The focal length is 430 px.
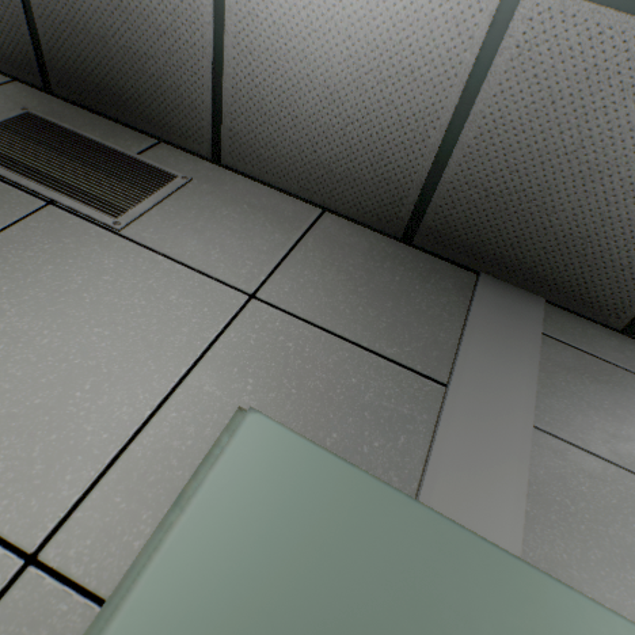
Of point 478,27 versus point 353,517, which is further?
point 478,27

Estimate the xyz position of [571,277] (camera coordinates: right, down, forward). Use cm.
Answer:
(104, -16, 180)

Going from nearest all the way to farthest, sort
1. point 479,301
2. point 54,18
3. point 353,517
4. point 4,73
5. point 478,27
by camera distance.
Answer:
1. point 353,517
2. point 478,27
3. point 479,301
4. point 54,18
5. point 4,73

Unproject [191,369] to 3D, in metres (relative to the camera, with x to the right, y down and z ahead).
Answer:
(-0.39, 0.17, 1.35)

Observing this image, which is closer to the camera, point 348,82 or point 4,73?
point 348,82

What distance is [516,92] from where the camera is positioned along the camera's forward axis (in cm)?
150

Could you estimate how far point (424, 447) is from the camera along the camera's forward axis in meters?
1.32

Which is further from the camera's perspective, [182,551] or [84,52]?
[84,52]

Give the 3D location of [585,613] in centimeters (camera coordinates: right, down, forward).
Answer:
(58, 65, 92)

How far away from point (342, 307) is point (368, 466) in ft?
2.09

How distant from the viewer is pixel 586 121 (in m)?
1.47

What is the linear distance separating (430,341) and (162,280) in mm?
1019

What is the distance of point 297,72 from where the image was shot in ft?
5.71

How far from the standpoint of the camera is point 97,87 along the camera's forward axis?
85.0 inches

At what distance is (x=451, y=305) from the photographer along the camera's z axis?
1800 millimetres

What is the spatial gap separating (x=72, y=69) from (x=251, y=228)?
49.1 inches

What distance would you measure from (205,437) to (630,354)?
1.72 meters

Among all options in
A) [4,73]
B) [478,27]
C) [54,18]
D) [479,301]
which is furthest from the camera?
[4,73]

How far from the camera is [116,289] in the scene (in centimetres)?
151

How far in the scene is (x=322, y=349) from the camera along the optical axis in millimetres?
1506

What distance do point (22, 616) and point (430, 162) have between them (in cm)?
185

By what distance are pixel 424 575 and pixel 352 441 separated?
453 mm

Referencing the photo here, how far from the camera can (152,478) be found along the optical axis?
3.60 ft
